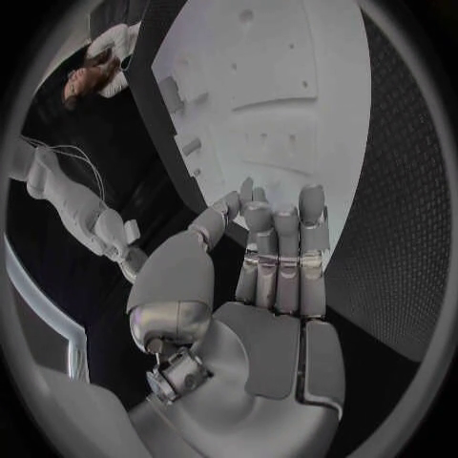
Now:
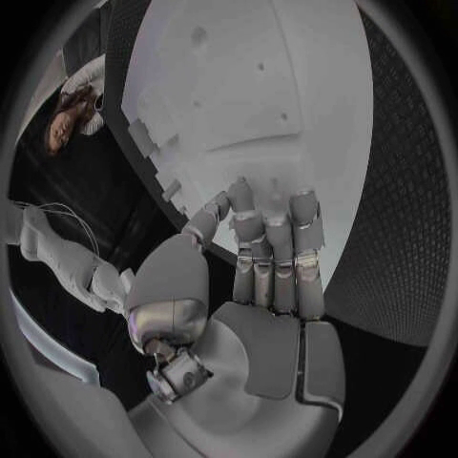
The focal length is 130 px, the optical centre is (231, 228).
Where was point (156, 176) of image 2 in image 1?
[175, 137]
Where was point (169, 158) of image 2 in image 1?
[193, 118]
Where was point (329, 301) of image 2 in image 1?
[327, 287]
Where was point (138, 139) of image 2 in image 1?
[167, 94]
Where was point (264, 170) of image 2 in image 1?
[284, 128]
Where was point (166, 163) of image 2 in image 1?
[190, 122]
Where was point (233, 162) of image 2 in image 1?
[257, 120]
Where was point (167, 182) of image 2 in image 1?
[187, 140]
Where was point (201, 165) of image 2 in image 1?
[225, 124]
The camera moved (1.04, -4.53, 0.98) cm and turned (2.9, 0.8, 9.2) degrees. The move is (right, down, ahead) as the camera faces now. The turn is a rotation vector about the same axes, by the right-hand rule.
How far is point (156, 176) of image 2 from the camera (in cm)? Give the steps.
In image 1: (175, 137)
Lens distortion: too large to triangulate
Estimated depth ≈ 28.6 cm
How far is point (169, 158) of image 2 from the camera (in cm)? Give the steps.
In image 1: (193, 118)
Lens distortion: too large to triangulate
Estimated depth ≈ 21.3 cm
